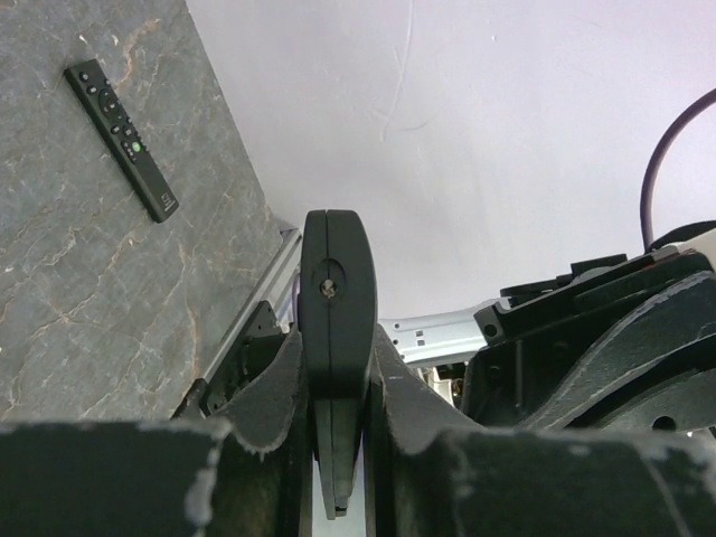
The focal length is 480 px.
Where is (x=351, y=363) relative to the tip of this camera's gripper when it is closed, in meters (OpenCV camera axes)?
(0.004, -0.002, -0.058)

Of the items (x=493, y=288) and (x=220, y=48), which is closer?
(x=220, y=48)

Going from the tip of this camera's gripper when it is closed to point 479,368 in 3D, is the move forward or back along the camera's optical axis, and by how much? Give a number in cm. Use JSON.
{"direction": "forward", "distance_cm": 6.6}

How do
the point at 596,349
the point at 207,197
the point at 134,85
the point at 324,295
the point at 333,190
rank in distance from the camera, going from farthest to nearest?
the point at 333,190
the point at 207,197
the point at 134,85
the point at 596,349
the point at 324,295

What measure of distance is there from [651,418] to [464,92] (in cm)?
59.5

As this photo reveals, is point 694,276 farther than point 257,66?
No

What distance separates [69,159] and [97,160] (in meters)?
0.032

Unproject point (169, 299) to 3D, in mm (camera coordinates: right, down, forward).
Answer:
(-187, 30, 472)

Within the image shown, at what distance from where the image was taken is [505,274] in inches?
32.30

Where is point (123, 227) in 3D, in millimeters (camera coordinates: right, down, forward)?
(-212, -37, 430)

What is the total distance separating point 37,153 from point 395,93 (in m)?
0.481

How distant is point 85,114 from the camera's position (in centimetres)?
41.0

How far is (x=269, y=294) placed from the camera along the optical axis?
0.674 m

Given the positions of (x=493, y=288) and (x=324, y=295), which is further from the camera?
(x=493, y=288)

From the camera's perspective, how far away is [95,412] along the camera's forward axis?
0.362 m

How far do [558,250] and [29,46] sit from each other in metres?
0.730

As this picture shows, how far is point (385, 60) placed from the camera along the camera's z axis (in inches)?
26.67

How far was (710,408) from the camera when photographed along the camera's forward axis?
0.174 m

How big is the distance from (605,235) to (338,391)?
0.776 metres

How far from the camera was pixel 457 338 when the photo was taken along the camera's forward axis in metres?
0.526

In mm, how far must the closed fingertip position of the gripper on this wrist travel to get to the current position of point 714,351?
138

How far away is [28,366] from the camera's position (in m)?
0.318

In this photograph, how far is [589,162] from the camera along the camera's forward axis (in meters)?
0.709

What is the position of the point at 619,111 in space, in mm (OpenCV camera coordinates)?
(360, -217, 668)

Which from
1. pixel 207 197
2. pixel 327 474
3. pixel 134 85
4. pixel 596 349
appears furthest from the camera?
pixel 207 197

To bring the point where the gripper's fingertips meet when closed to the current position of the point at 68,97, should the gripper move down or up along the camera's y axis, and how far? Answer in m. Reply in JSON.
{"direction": "up", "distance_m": 0.163}
